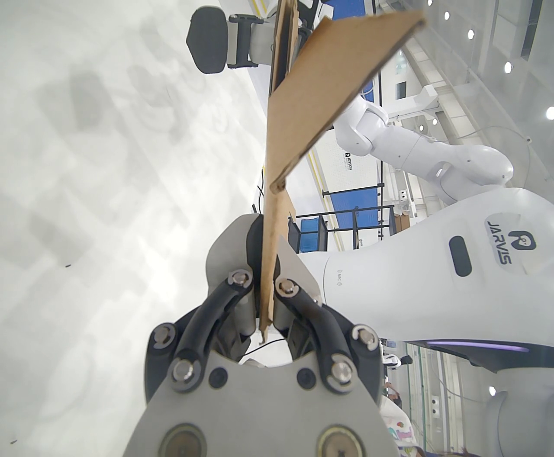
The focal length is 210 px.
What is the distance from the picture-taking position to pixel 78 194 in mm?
198

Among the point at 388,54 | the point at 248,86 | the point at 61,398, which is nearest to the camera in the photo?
the point at 388,54

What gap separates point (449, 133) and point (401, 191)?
163.8 cm

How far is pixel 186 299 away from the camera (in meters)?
0.320

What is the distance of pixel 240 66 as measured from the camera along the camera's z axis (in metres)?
0.235

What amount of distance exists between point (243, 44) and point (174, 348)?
0.285 metres

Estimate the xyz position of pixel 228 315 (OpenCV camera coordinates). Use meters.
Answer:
(-0.014, 0.032, 0.080)

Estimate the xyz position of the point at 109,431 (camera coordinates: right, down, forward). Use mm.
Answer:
(-166, 213, 198)

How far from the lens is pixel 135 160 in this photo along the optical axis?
25.7cm

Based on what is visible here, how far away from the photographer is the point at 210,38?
199 millimetres

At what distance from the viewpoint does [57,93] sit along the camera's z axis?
181 mm

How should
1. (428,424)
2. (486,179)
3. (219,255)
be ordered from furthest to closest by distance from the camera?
(428,424) → (486,179) → (219,255)

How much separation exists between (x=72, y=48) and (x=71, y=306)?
0.263 m

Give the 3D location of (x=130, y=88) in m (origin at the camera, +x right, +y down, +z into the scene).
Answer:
(-0.173, -0.185, 0.252)

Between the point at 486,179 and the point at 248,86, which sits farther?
the point at 248,86

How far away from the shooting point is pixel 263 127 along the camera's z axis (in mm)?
649

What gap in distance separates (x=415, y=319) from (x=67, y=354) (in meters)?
0.484

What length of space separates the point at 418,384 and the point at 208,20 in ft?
19.988

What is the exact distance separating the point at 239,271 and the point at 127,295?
213 millimetres

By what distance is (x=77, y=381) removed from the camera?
0.595 ft

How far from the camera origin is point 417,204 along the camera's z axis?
450.2 cm

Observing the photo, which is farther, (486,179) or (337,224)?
(337,224)

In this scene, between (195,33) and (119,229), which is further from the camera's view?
(119,229)
